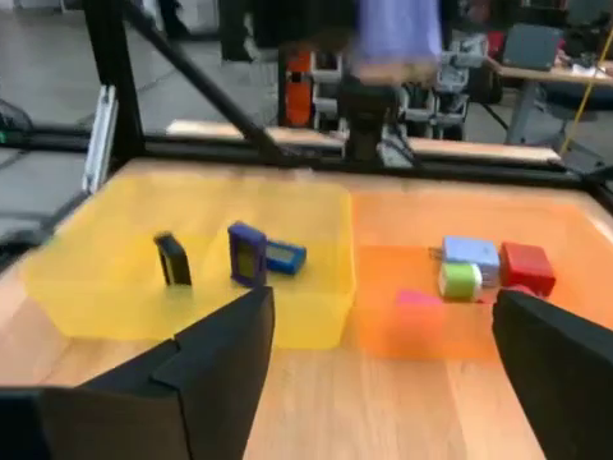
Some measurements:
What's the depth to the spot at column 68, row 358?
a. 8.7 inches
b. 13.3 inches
b

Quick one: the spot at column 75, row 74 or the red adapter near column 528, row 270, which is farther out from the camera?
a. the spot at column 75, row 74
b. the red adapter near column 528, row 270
a

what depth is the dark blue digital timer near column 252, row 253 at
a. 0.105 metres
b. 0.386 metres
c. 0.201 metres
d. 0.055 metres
b

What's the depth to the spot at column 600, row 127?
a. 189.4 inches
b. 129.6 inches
b

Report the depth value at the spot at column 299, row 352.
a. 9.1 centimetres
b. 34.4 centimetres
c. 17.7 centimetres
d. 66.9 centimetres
b

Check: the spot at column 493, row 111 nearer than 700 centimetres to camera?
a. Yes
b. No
a

